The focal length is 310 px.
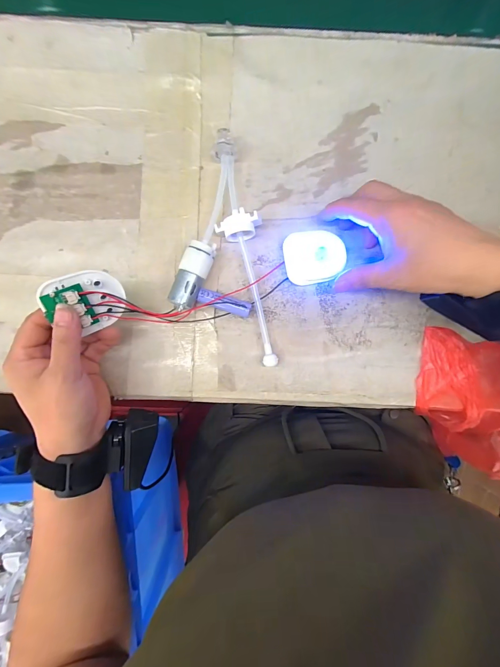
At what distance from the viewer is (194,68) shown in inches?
11.21

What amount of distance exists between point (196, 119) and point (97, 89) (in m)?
0.09

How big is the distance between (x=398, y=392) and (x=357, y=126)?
0.25 metres

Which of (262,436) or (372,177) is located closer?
(372,177)

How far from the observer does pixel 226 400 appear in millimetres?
296

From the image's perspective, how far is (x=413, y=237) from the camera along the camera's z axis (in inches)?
8.80

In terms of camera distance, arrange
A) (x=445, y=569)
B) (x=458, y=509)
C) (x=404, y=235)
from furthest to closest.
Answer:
(x=404, y=235) → (x=458, y=509) → (x=445, y=569)

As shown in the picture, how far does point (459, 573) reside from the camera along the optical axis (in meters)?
0.16

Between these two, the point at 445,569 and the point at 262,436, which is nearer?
the point at 445,569

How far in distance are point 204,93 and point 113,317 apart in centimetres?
22.1

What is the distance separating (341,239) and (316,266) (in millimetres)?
34

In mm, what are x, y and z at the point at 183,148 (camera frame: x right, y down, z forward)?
(-63, -175, 297)

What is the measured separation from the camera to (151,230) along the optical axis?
0.979 feet

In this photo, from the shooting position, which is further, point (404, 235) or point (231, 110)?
point (231, 110)

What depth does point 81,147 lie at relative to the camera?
0.980ft

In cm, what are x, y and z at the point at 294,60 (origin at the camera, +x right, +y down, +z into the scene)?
(4.0, -24.7, 28.4)

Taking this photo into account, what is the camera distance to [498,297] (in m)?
0.21

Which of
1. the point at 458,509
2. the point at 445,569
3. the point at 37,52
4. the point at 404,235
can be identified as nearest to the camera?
the point at 445,569

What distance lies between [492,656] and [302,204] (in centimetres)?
31.0

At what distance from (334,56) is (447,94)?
0.11 metres

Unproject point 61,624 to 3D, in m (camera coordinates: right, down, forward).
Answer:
(-0.144, 0.222, 0.240)

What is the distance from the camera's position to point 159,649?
0.17 meters

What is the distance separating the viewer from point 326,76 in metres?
0.29
